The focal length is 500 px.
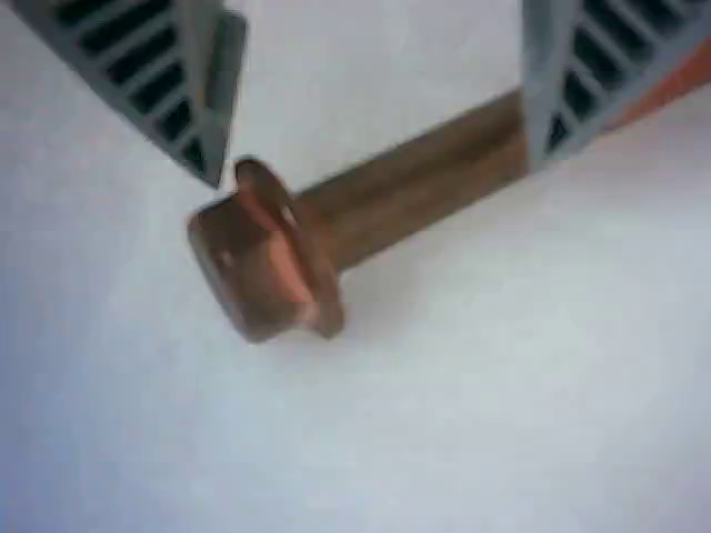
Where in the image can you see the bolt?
(278,261)

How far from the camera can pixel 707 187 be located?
14.7 cm

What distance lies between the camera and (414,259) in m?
0.15

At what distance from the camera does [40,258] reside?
14.6 cm

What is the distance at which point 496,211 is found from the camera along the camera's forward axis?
0.15m

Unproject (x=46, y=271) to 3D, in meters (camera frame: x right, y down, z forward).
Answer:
(-0.090, 0.002, 0.147)

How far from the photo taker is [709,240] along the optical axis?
155 millimetres

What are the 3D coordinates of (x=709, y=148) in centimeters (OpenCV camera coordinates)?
(10.1, -3.3, 14.2)

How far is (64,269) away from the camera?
0.15 m

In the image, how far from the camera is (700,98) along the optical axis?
0.447 ft

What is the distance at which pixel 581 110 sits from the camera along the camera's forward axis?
0.07 metres
